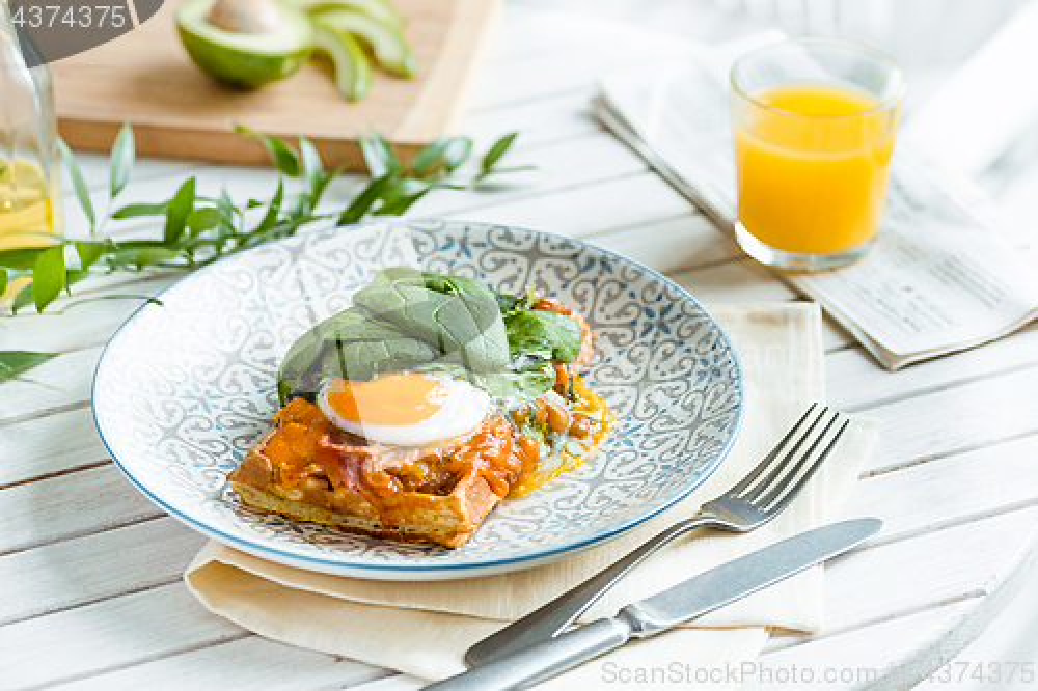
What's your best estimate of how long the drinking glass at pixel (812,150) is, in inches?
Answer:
4.5
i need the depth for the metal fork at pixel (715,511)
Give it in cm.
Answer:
58.5
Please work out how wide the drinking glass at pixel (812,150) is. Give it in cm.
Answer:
7.6
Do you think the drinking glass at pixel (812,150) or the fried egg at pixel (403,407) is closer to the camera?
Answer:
fried egg
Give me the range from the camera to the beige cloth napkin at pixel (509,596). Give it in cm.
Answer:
55.5
